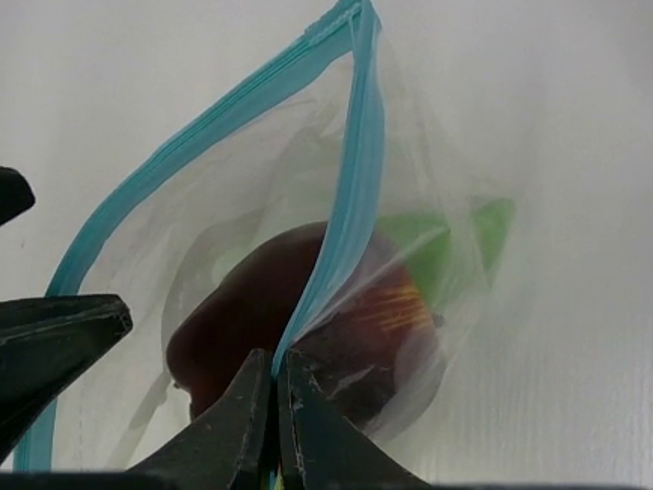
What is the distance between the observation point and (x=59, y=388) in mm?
137

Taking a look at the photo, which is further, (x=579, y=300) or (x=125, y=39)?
(x=125, y=39)

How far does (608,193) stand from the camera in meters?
0.274

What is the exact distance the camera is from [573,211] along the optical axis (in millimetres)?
277

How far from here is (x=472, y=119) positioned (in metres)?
0.300

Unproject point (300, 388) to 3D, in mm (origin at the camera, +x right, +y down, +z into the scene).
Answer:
(-5, 28, 112)

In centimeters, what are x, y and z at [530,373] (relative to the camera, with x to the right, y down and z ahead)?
(9.2, 5.8, 27.0)

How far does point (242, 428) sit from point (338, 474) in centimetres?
2.2

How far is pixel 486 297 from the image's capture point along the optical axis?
0.924ft

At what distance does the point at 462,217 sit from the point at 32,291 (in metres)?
0.271

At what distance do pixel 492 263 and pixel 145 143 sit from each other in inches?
8.53

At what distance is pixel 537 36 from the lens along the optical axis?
298 millimetres

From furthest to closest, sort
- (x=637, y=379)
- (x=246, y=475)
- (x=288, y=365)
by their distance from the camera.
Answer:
1. (x=637, y=379)
2. (x=288, y=365)
3. (x=246, y=475)

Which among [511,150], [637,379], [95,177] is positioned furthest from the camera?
[95,177]

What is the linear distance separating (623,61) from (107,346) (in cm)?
26.0

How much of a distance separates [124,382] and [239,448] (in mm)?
278

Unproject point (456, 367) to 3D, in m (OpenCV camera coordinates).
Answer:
(0.061, 0.058, 0.281)

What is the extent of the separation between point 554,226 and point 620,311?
4.7 cm

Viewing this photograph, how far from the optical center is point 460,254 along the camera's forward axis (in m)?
0.286

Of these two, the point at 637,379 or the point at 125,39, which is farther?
the point at 125,39

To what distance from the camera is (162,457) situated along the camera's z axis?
7.9 centimetres

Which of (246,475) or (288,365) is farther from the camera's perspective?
(288,365)

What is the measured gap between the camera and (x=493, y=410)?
0.892 feet
